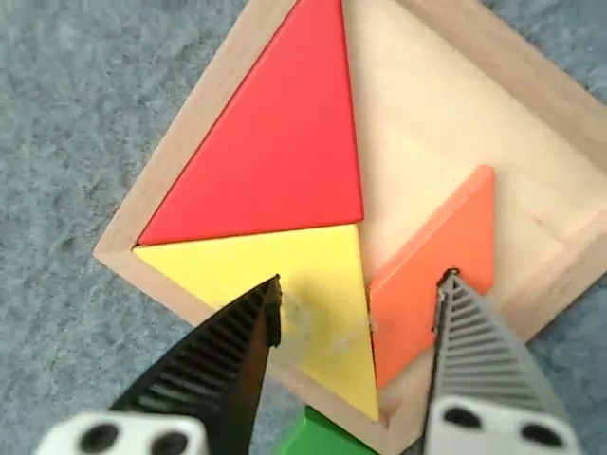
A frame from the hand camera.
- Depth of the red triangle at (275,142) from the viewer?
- It's about 117 mm away.
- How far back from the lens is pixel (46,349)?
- 155 mm or so.
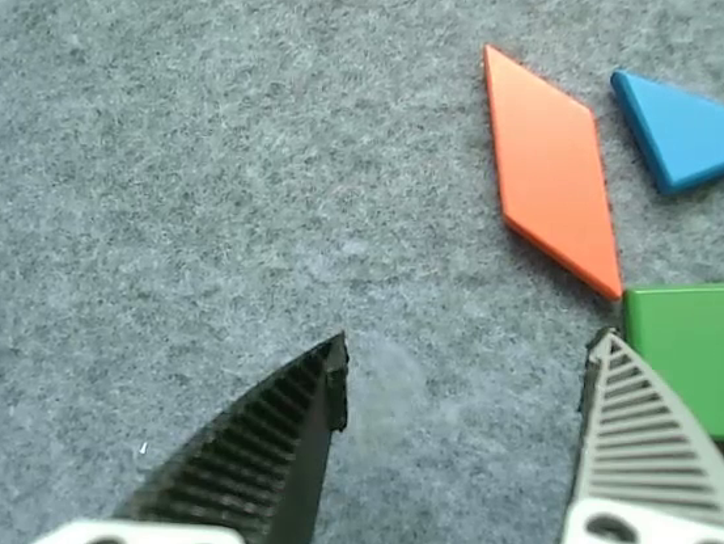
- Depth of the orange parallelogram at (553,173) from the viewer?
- It's about 145 mm away.
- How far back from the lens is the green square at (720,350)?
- 130 mm or so.
